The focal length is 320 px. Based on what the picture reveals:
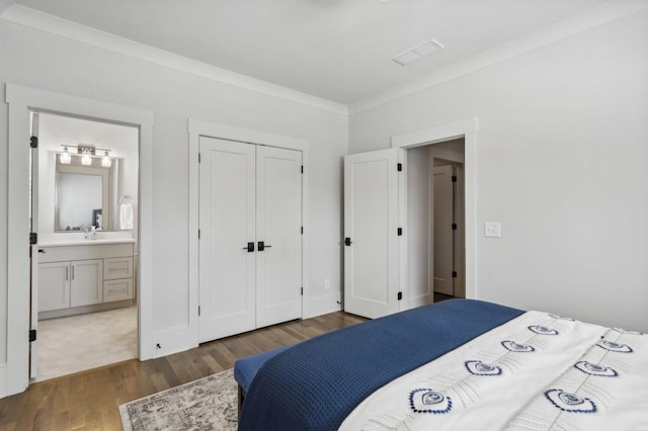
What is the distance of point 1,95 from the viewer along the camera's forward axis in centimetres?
218

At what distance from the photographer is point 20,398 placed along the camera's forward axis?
2156 mm

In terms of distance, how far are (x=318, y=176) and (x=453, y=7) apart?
223cm

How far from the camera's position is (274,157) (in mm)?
3572

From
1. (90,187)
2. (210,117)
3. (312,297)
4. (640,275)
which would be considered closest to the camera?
(640,275)

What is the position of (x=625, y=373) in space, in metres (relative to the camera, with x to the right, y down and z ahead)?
(1.01, 0.53, 1.08)

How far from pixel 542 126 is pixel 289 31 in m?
2.11

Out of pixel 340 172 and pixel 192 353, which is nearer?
pixel 192 353

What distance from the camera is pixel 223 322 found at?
322 centimetres

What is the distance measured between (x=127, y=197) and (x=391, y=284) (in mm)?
4086

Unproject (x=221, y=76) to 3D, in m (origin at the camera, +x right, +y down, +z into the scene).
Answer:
(-1.01, -1.37, 3.16)

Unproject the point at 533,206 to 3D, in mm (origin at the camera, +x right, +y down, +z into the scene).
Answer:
(1671, -69, 2568)

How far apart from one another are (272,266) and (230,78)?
2.01 m

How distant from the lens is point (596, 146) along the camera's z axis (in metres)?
2.25

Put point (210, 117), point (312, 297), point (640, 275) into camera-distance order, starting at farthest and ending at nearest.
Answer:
point (312, 297) > point (210, 117) > point (640, 275)

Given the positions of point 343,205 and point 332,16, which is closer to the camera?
point 332,16

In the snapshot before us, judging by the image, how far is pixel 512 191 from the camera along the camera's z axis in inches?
106

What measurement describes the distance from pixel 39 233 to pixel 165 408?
3712 millimetres

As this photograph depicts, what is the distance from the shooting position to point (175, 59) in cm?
287

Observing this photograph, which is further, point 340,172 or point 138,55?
point 340,172

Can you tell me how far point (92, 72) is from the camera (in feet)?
8.26

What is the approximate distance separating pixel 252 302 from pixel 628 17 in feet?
12.4

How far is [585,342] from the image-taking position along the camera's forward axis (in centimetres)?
135
